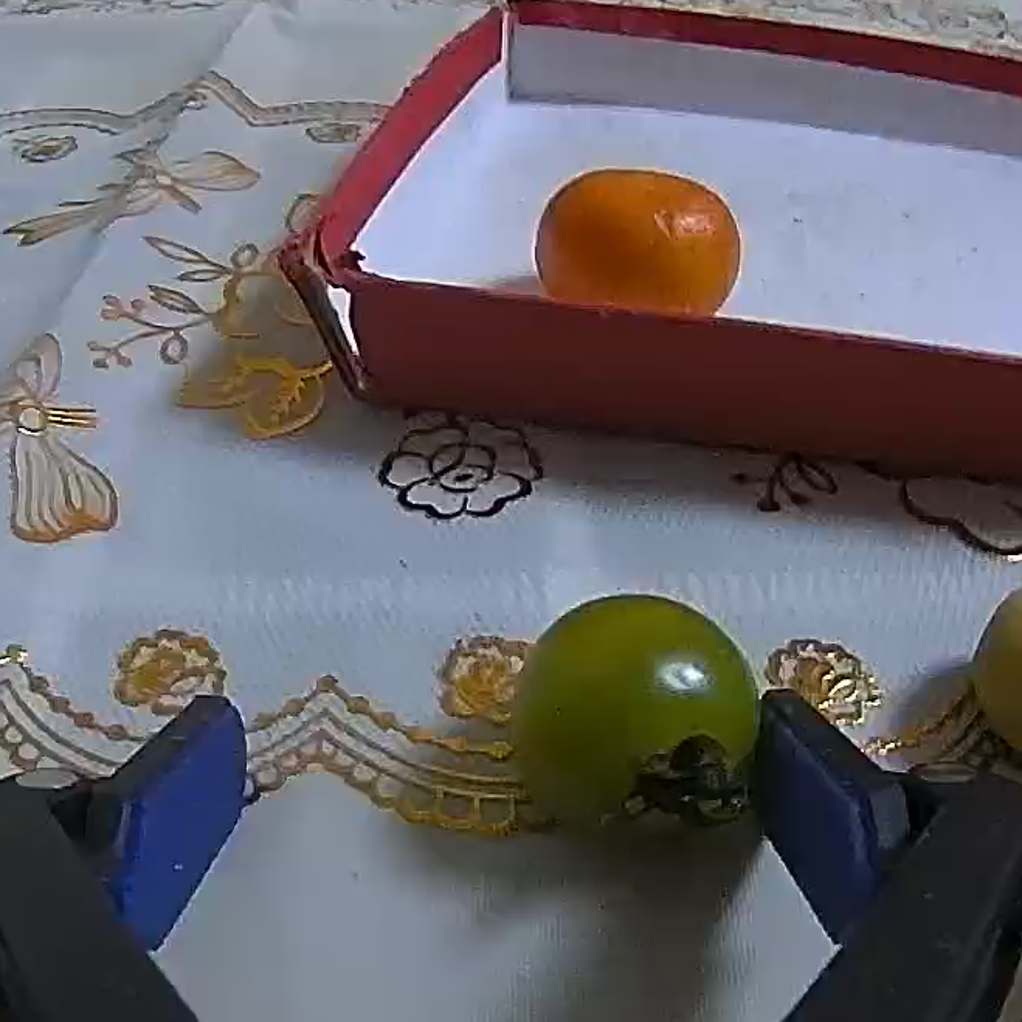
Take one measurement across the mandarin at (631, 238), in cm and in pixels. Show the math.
Physical size ≈ 4.5 cm
Edge pixels: (538, 230), (740, 249)
Size in the image = √((740 - 538)² + (249 - 230)²) = 203 px
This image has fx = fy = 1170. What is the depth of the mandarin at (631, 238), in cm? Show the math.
Distance = focal length × physical size / size in the image = 1170 × 4.5 / 203 = 25.9 cm
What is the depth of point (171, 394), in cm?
23.9
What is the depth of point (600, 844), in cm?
15.7
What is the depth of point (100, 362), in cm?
24.5
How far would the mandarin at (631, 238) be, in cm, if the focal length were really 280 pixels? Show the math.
Distance = focal length × physical size / size in the image = 280 × 4.5 / 203 = 6.2 cm
